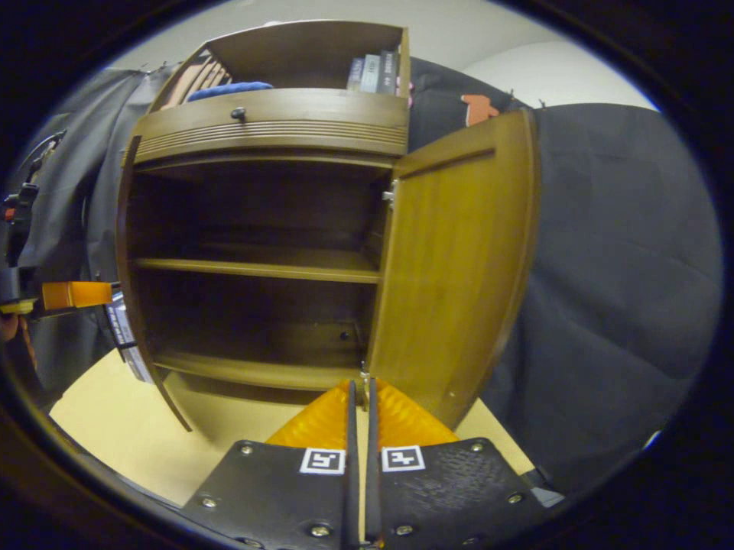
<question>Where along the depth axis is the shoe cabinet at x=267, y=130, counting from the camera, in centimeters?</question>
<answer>roughly 28.7 centimeters</answer>
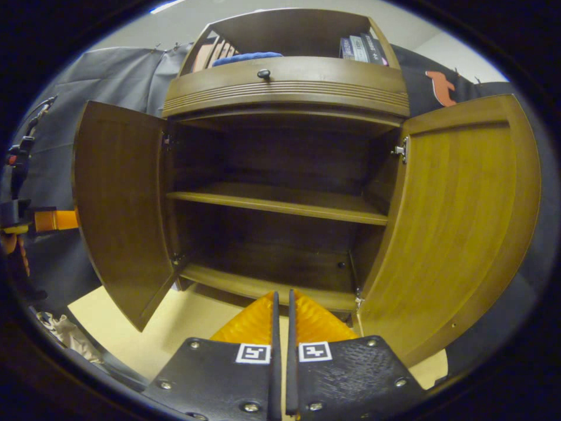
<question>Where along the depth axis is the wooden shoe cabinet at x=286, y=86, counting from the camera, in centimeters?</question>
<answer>roughly 26.9 centimeters</answer>
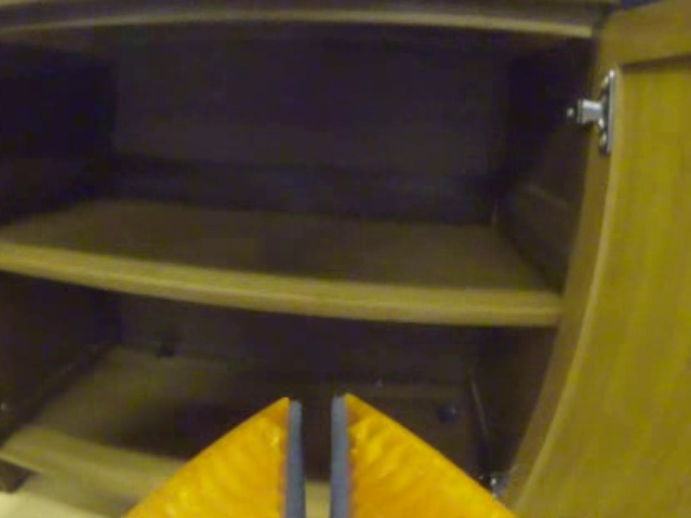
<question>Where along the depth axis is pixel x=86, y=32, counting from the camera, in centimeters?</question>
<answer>roughly 36.2 centimeters</answer>
